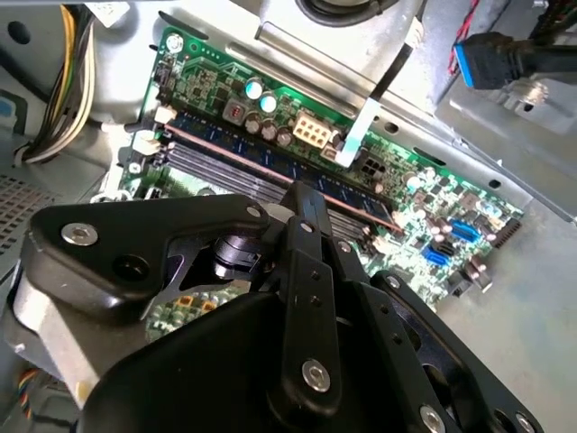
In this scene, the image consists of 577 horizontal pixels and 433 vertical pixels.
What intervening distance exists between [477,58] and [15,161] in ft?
0.744

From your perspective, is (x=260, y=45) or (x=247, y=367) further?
(x=260, y=45)

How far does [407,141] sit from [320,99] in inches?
2.42

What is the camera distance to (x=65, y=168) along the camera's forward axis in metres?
0.196

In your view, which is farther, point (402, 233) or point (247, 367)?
point (402, 233)

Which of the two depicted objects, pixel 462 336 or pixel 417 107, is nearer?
pixel 417 107

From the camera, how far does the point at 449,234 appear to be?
0.241 m

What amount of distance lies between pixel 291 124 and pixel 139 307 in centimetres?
14.6

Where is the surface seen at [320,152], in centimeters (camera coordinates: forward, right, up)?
(20.2, 1.9, 3.6)

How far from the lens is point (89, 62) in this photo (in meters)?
0.180

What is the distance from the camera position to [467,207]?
0.750 feet

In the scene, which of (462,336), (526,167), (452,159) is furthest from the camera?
(462,336)

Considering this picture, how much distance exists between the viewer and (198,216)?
95mm

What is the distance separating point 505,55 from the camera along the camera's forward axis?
140mm

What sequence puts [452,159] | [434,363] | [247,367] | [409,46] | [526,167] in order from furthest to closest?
1. [452,159]
2. [409,46]
3. [526,167]
4. [434,363]
5. [247,367]

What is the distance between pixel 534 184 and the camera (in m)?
0.131

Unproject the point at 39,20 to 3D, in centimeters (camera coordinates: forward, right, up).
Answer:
(17.3, -12.1, 9.6)

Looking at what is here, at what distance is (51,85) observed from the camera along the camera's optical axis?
0.188 meters

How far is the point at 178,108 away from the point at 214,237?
4.31 inches

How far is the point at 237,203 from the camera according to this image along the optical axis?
0.114 m

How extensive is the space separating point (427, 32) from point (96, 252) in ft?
0.638

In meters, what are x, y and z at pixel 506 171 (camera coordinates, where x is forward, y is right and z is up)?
(0.147, 0.091, 0.018)

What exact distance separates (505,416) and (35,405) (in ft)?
0.848
